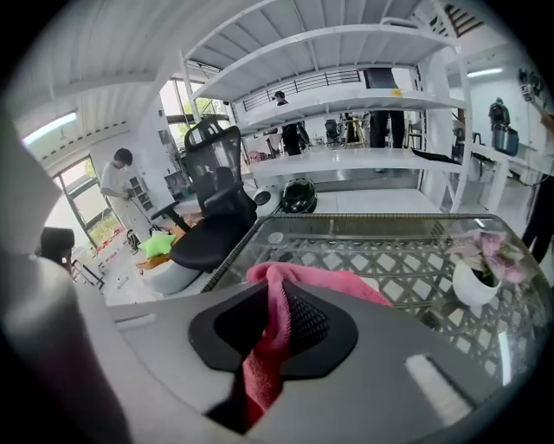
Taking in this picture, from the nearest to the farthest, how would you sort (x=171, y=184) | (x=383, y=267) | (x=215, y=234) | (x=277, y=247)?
1. (x=383, y=267)
2. (x=277, y=247)
3. (x=215, y=234)
4. (x=171, y=184)

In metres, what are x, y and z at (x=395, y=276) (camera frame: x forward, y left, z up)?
(0.136, -0.161, -0.081)

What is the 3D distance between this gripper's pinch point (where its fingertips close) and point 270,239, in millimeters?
157

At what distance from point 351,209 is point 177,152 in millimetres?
4911

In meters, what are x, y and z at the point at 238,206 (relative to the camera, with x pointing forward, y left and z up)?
(0.663, 0.209, 0.057)

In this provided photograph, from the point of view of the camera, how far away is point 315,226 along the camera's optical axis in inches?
10.61

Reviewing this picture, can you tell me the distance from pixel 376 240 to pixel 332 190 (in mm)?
1327

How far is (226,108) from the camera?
4.94 m

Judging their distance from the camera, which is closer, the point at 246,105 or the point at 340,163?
the point at 340,163

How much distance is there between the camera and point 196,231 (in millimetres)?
830

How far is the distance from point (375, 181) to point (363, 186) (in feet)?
0.43

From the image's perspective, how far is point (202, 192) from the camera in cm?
91.0

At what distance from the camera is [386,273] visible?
0.474 ft

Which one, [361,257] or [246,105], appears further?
[246,105]

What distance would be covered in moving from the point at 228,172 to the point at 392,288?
93.0 cm

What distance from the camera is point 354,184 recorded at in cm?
127.3

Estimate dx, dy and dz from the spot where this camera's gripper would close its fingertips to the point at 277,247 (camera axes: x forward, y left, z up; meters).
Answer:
(0.145, -0.005, -0.006)

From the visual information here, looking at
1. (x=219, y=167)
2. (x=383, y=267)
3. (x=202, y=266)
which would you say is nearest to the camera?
(x=383, y=267)

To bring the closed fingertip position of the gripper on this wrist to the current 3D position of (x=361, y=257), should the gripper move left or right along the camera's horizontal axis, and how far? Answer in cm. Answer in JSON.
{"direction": "right", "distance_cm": 13.7}

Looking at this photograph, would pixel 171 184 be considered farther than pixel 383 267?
Yes

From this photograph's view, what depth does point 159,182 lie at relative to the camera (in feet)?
8.96

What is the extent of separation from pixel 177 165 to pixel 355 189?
4.63 metres

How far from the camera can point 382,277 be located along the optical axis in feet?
0.47

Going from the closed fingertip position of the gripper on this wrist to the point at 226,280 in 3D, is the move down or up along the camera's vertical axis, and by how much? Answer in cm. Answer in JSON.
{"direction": "down", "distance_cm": 5.3}

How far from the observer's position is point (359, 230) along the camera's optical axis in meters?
0.22

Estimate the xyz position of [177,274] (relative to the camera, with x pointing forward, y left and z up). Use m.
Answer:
(0.927, 0.882, -0.498)

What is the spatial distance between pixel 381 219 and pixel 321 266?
152mm
